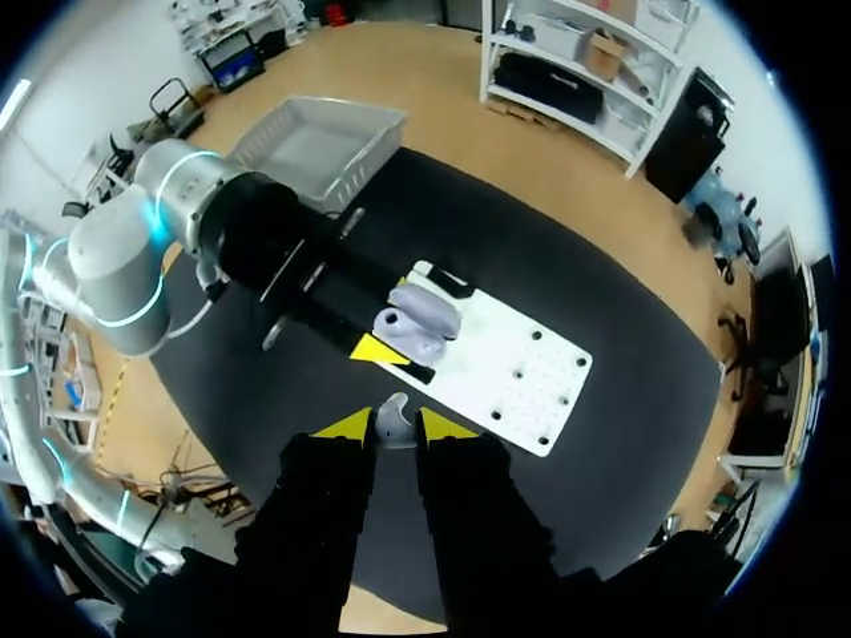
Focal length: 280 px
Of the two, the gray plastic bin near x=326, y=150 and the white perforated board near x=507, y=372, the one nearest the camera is the white perforated board.
